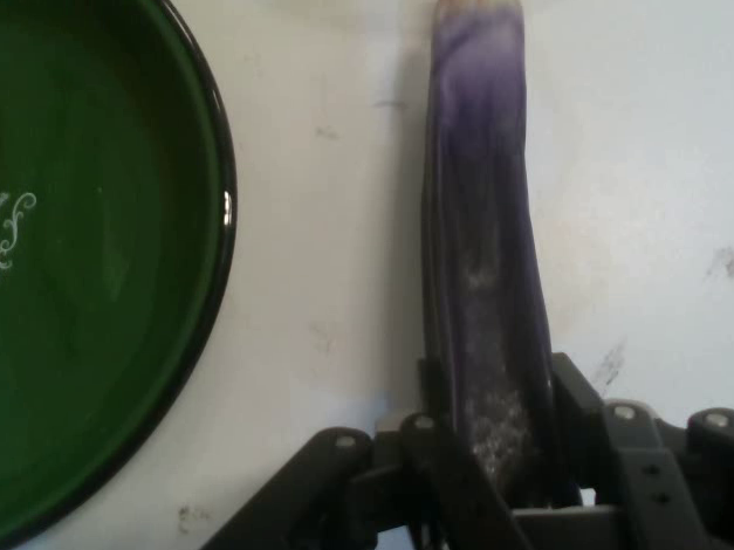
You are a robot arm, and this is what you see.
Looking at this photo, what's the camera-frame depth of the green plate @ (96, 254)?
Roughly 23.7 cm from the viewpoint.
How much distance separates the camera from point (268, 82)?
Depth: 25.2 cm.
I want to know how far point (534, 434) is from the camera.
That's 16.6 cm.
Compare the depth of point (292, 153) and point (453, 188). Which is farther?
I think point (292, 153).
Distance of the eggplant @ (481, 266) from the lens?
18.5 cm.
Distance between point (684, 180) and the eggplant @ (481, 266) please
The distance is about 10.7 cm.
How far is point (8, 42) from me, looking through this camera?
It's 24.6 cm away.
